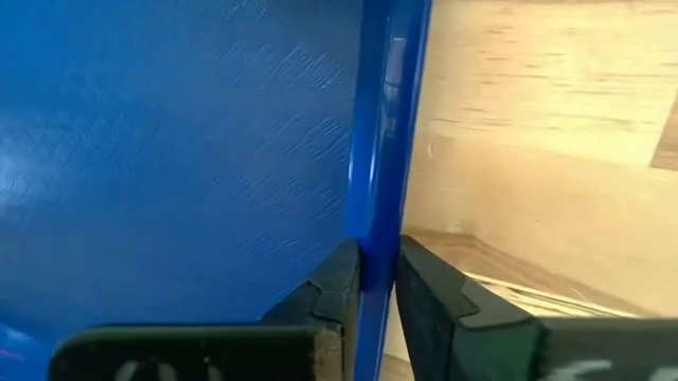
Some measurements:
Distance of the point at (38,358) from the lens?
Close to 7.7 inches.
Depth reading at the point at (199,109)?
It's about 4.9 inches away.
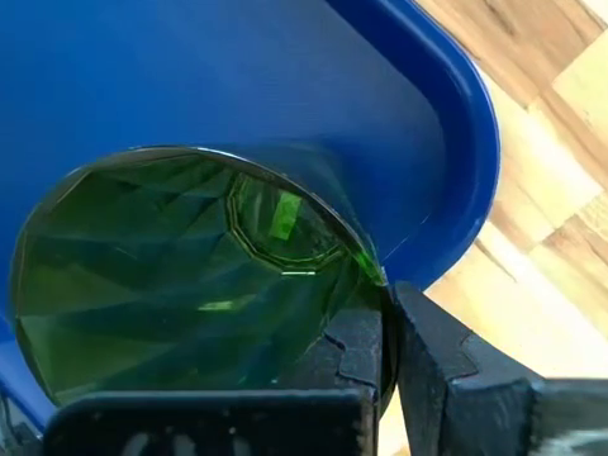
Distance of the point at (20,20) from the lens?
Close to 10.4 inches.
Depth reading at the point at (150,309)?
It's about 5.4 inches away.
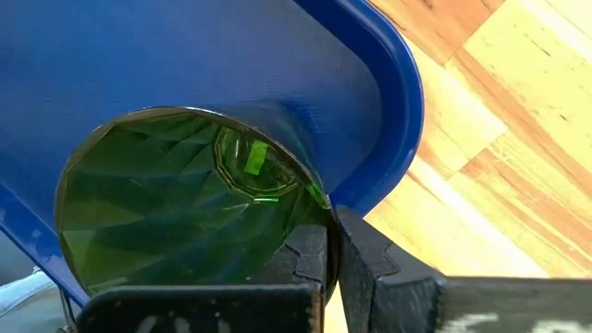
Distance of the point at (519,116) from the lens?
Close to 6.4 inches.
Depth reading at the point at (561,54)?
It's about 5.9 inches away.
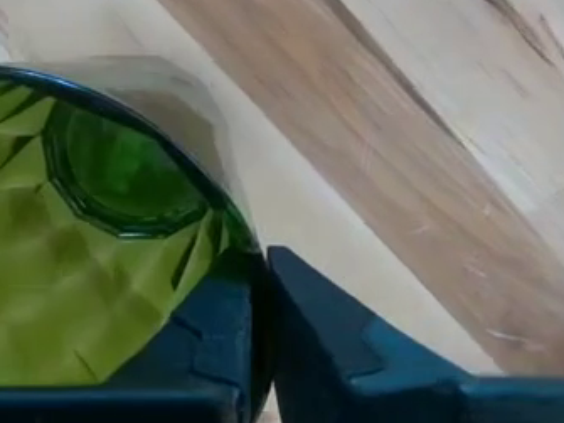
Distance of the point at (561,321) from the lens?
Close to 9.2 inches.
Depth reading at the point at (170,91)?
It's about 7.5 inches away.
